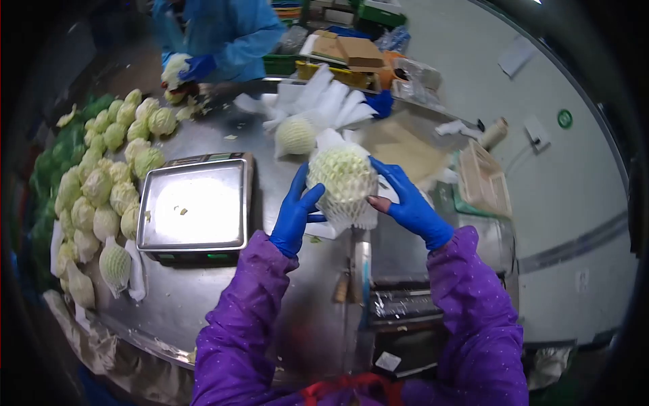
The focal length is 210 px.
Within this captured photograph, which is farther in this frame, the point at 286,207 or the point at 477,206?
the point at 477,206

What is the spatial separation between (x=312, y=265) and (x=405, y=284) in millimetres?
261

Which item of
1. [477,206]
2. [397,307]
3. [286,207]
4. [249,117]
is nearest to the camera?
[286,207]

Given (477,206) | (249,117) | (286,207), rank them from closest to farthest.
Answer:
(286,207)
(477,206)
(249,117)

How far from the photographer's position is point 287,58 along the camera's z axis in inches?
64.80

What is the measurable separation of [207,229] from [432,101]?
1.487m

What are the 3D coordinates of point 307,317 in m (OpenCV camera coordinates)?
(-0.052, 0.304, 0.501)

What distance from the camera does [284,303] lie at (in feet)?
1.678

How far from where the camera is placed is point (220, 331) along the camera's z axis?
0.245 m

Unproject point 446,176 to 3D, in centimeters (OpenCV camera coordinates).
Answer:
(41.7, -9.9, 63.4)

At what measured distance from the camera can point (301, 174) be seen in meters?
0.361

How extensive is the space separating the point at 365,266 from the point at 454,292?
196 mm

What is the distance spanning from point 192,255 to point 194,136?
18.28 inches

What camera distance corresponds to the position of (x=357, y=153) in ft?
1.076

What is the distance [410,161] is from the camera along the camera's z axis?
2.181ft

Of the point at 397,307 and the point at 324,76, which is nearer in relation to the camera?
the point at 397,307

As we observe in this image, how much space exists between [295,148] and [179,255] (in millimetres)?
452

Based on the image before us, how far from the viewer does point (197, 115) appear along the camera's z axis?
0.681 m

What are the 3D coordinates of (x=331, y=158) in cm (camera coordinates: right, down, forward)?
(0.8, -7.4, 32.7)

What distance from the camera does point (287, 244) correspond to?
0.980 ft

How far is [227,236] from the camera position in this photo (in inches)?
17.74

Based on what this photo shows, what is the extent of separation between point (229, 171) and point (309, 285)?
378 millimetres
